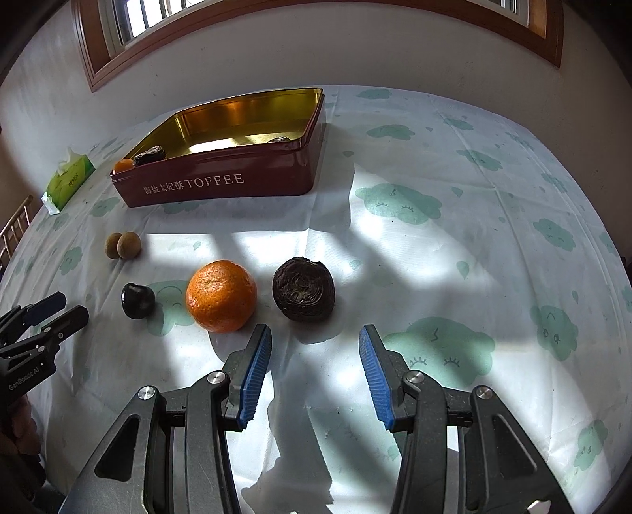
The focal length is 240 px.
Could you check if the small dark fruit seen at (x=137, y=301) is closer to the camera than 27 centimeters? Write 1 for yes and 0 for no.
1
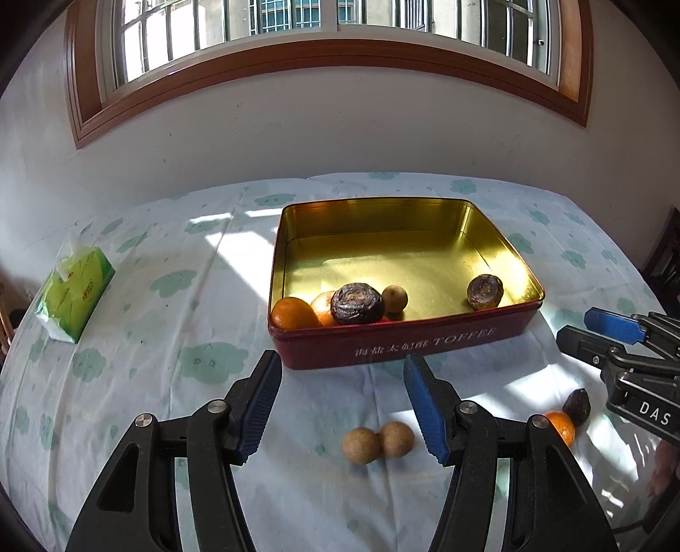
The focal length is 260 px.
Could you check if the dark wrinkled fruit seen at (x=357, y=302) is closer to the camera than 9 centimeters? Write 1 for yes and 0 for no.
0
